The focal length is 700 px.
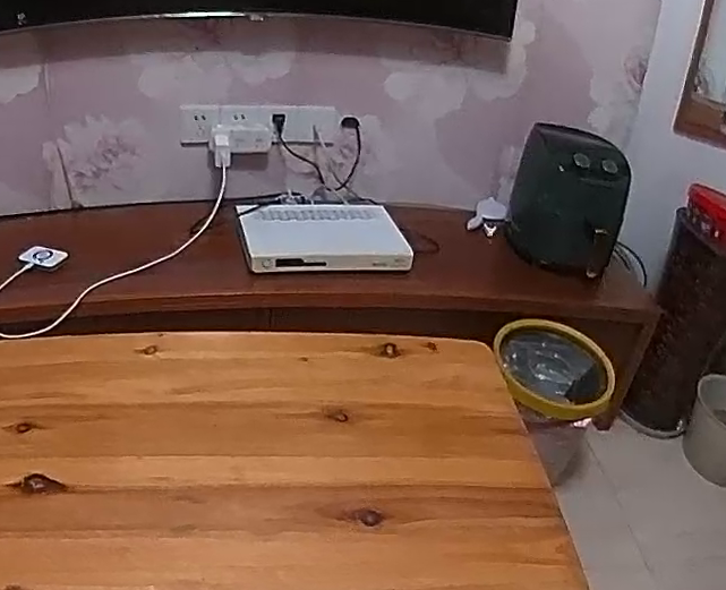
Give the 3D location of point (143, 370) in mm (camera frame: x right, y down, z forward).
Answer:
(-191, 63, 590)

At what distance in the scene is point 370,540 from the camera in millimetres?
470

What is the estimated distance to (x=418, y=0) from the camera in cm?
133.5

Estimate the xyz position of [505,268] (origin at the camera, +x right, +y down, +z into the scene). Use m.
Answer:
(0.299, -0.066, 1.468)

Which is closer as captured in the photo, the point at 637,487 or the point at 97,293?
the point at 97,293

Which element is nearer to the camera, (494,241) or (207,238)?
(207,238)

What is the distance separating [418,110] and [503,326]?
51.6cm

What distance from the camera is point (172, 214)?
1.47 m

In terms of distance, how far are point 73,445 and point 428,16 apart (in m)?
1.16

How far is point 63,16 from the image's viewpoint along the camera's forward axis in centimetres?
118.8

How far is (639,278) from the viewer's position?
5.457ft

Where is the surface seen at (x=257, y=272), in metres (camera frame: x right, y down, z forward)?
(-0.191, -0.043, 1.290)

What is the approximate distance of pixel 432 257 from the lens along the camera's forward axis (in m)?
1.44

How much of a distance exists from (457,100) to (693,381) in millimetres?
840

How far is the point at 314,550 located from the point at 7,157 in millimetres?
1258

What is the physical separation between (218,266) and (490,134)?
0.72 meters

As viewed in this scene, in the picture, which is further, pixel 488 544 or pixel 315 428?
pixel 315 428

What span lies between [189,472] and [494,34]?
121.7cm

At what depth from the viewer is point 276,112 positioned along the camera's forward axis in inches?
57.65

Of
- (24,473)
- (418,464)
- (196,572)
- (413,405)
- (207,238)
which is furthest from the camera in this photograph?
(207,238)

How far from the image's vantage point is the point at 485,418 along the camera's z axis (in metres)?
0.60

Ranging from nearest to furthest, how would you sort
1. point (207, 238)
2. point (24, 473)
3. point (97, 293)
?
point (24, 473) → point (97, 293) → point (207, 238)

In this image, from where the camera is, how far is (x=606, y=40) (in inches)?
59.29
